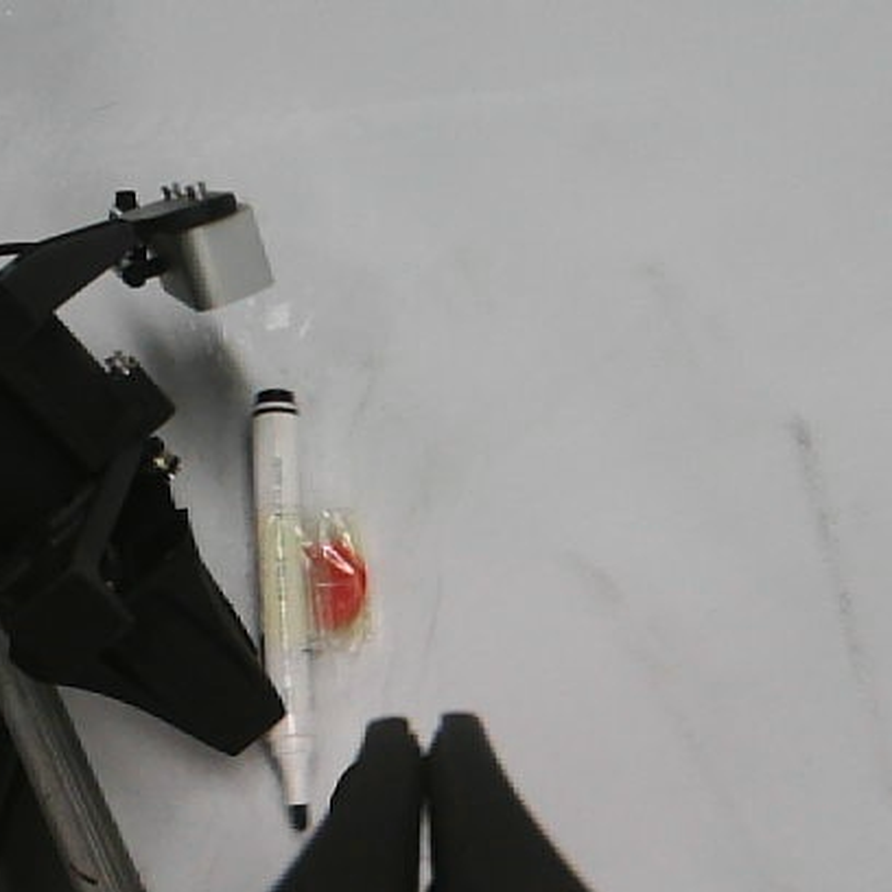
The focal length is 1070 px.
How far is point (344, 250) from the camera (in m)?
0.39
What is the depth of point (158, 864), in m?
0.34
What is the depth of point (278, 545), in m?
0.36
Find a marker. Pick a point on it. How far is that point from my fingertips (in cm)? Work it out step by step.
Where the fingertips would meet: pixel (434, 792), depth ≈ 11.7 cm
Marker: pixel (276, 414), depth ≈ 37.0 cm
Forward = object depth - fingertip depth = 37.0 - 11.7 = 25.3 cm
Right of the fingertips ≈ -5.3 cm
Down from the fingertips ≈ -6.2 cm
Straight-line distance = √(forward² + right² + down²) = √(25.3² + (-5.3)² + (-6.2)²) = 26.6 cm
